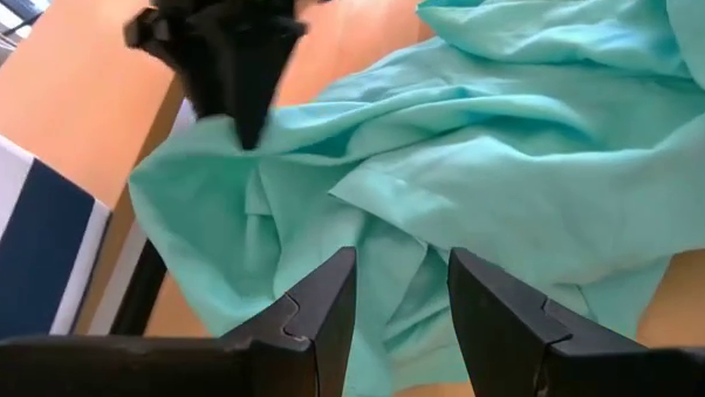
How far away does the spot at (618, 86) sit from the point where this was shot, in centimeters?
That's 20.5 cm.

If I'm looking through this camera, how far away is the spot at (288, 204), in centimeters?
23.1 cm.

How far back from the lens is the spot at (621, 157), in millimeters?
The camera is 173 mm from the spot at (621, 157).

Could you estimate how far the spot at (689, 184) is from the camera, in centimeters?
Roughly 16.9 cm.

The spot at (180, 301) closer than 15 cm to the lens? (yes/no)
No

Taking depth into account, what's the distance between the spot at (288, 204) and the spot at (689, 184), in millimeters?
Just about 202 mm.

